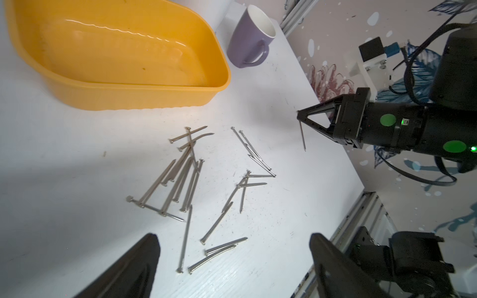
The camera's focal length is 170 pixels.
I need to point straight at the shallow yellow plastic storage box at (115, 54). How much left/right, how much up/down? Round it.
18 cm to the left, 9 cm up
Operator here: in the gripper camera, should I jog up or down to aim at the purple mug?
up
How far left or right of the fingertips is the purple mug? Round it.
4 cm to the right
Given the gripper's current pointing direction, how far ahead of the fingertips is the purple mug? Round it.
approximately 35 cm
